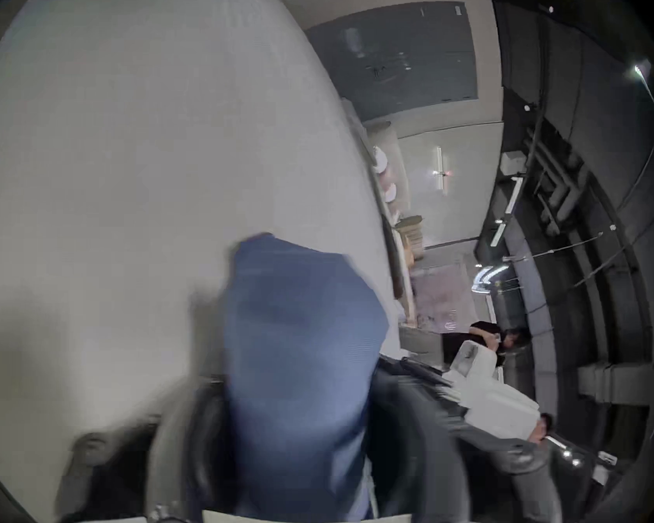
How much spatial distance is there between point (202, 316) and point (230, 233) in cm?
6.4

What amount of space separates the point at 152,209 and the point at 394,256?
6.440ft

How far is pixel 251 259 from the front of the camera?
0.14 meters

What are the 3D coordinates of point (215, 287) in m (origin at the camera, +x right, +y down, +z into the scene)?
(-0.069, 0.015, 0.126)

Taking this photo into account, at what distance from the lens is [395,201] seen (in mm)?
3489

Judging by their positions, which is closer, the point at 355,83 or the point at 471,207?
the point at 355,83

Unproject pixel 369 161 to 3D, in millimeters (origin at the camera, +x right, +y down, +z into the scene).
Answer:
(237, -544, 1123)

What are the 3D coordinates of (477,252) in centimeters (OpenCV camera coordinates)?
(456.8, -33.7, 575.2)

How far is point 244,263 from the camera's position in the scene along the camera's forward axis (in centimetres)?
13.7

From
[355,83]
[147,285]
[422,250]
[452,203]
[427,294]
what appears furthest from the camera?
[427,294]

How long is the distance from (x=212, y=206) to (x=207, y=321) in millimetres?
77

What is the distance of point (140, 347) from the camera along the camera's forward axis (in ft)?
0.24

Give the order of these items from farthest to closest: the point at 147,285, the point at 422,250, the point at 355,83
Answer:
1. the point at 422,250
2. the point at 355,83
3. the point at 147,285

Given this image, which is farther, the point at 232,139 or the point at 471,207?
the point at 471,207

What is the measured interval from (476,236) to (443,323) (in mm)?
3132

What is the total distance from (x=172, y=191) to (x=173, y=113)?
65 mm

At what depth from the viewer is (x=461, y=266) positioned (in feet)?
20.64

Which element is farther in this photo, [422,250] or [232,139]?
[422,250]

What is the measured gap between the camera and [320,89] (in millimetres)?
646

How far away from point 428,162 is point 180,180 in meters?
3.91

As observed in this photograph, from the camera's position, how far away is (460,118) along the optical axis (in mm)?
2431

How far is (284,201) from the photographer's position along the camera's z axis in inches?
9.21

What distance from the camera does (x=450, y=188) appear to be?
3715mm
